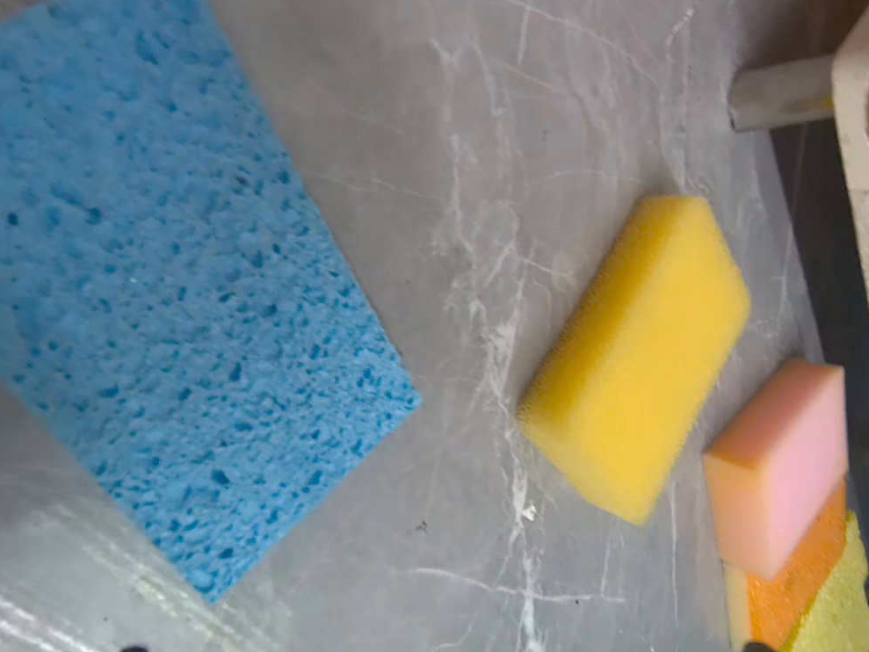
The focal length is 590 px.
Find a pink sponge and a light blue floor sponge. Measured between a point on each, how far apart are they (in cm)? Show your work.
Pink sponge: pixel (776, 465), depth ≈ 29.9 cm
Light blue floor sponge: pixel (61, 168), depth ≈ 11.7 cm
Gap in the image plane ≈ 26.0 cm
Depth gap = 29.9 - 11.7 = 18.2 cm
Distance = √(gap in the image plane² + depth gap²) = √(26.0² + 18.2²) = 31.7 cm
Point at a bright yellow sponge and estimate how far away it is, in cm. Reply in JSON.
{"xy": [834, 636], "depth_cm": 43.5}
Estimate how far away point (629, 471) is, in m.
0.230
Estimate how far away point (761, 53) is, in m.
0.292
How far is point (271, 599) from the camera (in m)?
0.175
